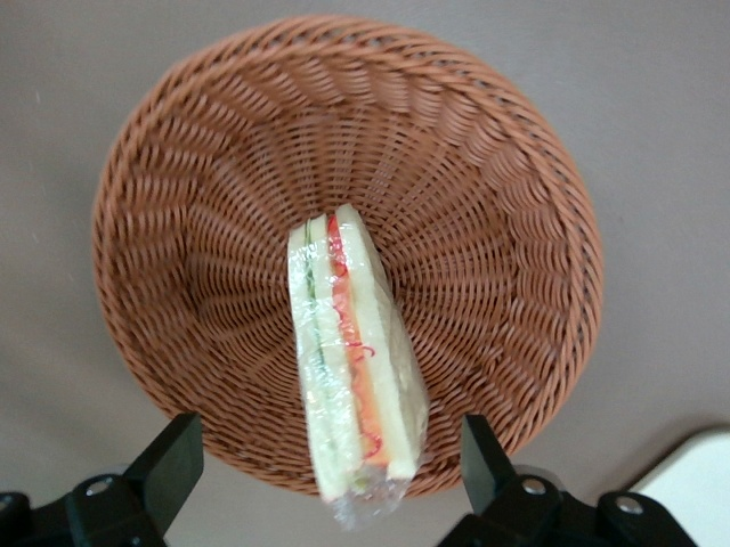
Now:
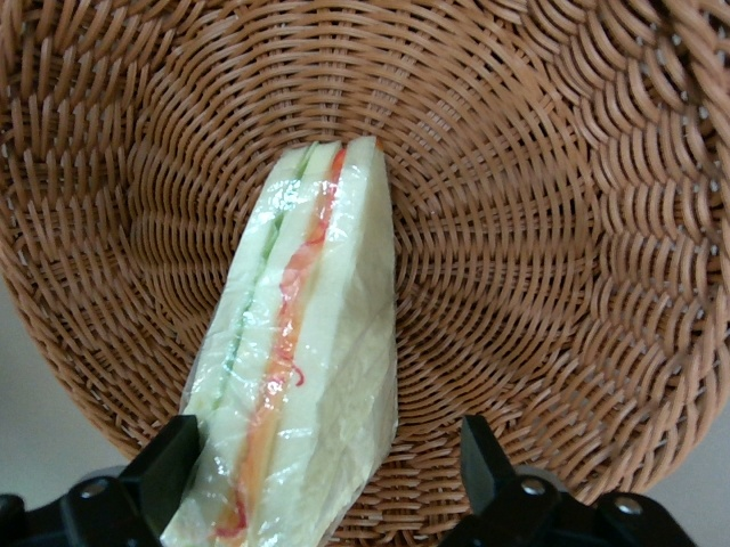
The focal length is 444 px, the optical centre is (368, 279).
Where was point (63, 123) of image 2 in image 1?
[145, 260]
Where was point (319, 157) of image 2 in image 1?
[317, 227]
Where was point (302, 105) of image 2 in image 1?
[293, 199]
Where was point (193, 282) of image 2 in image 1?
[252, 336]
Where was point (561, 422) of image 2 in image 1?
[527, 345]
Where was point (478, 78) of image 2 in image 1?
[394, 150]
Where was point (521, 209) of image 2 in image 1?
[449, 217]
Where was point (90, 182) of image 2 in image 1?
[167, 292]
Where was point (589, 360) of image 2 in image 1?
[528, 299]
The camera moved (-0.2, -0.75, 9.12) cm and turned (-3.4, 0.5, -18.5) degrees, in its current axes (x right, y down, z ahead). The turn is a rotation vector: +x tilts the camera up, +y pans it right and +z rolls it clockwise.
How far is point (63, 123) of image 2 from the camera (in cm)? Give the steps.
Match in image 1: (145, 260)
Lens distortion: small
With the camera's turn undone = (145, 260) rotated by (3.4, -0.5, 18.5) degrees = (160, 162)
Shift in x = 160 - 63 = 97 px
Pixels from centre = 160 - 368 = -208 px
Depth = (focal length * move right - pixels from centre * move ahead) / shift = (444 * (-0.2) - (-208) * 9.12) / 97 = (-88.8 - (-1896.96)) / 97 = 1808.16 / 97 = 18.6 cm
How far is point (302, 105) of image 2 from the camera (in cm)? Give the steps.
Match in image 1: (293, 199)
Lens distortion: small
With the camera's turn undone = (293, 199) rotated by (3.4, -0.5, 18.5) degrees = (322, 151)
Shift in y = 151 - 105 = 46 px
Pixels from centre = 151 - 279 = -128 px
Depth = (focal length * move down - pixels from centre * move ahead) / shift = (444 * (-0.75) - (-128) * 9.12) / 46 = (-333 - (-1167.36)) / 46 = 834.36 / 46 = 18.1 cm
